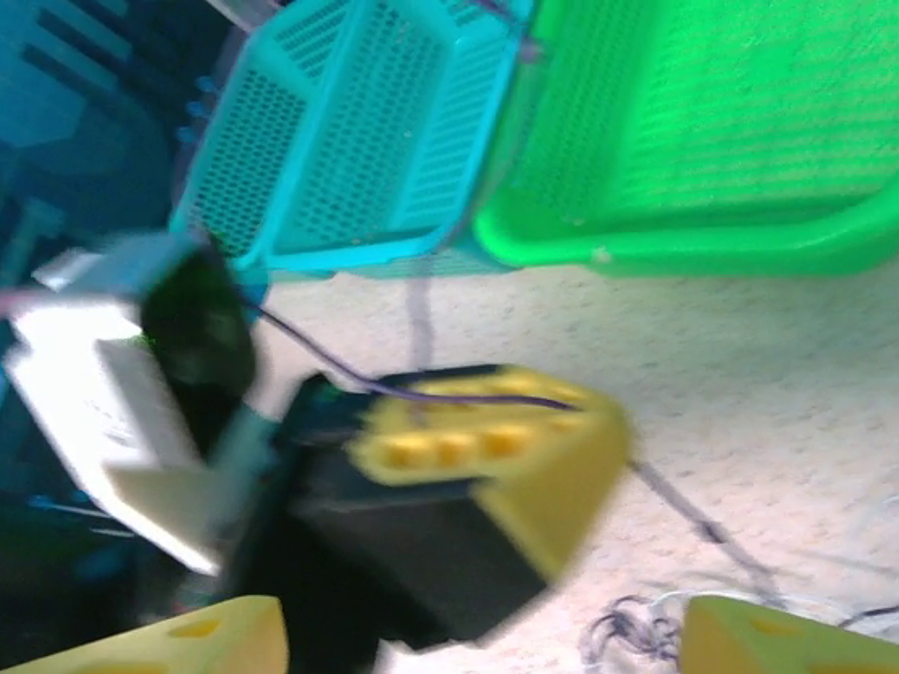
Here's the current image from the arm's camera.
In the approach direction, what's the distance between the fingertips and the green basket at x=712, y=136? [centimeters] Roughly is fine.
Around 38 cm forward.
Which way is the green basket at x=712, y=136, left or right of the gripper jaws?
Easy: right.
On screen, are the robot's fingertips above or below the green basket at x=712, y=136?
In the picture, the robot's fingertips are below the green basket at x=712, y=136.
